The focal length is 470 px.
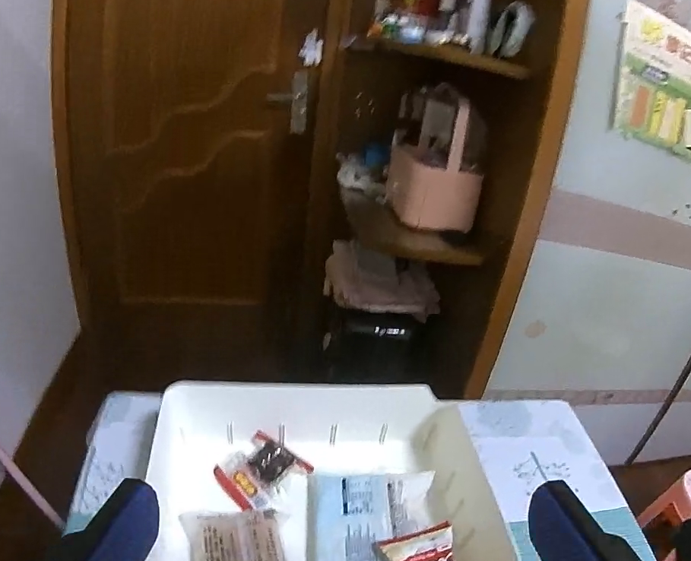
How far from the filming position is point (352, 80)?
1.326 metres

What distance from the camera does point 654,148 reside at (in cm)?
84.4

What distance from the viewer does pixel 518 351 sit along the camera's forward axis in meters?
1.072

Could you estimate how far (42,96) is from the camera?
1154mm

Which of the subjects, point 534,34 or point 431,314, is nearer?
point 534,34

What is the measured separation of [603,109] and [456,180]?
0.371 meters

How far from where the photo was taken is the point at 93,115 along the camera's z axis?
50.73 inches

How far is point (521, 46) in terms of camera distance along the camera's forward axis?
831 millimetres

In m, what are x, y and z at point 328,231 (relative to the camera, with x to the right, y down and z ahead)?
(-0.057, -0.163, 1.549)

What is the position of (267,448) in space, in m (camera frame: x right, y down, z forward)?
(-0.085, 0.181, 0.478)

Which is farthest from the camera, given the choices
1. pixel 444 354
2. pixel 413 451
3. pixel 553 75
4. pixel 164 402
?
pixel 444 354

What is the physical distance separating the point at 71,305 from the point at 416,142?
1.322m

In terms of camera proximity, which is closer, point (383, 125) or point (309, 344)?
point (383, 125)

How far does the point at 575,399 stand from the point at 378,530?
1.006 meters

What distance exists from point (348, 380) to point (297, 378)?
0.327 m

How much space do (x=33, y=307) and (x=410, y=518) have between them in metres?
1.339

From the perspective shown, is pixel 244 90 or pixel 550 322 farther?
pixel 244 90

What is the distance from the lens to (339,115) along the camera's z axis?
4.505 feet

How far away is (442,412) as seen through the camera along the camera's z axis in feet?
1.680

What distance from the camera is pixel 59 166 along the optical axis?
132.3cm

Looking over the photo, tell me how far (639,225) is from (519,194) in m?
0.339

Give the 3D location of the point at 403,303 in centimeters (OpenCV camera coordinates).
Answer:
(15.5, 6.1, 125.5)

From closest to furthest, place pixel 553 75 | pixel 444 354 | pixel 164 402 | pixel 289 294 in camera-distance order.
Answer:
pixel 164 402, pixel 553 75, pixel 444 354, pixel 289 294
